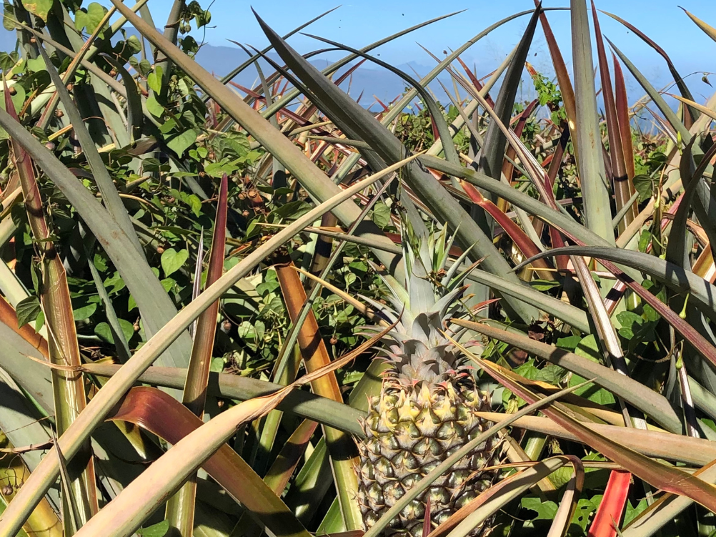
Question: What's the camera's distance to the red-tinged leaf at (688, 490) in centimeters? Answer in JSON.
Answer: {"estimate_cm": 64.4}

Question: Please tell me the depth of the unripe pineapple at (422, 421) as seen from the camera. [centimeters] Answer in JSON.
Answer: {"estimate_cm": 77.1}

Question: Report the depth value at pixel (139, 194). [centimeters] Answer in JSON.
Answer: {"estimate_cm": 114.5}

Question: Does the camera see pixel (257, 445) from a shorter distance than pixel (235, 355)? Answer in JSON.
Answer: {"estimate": true}

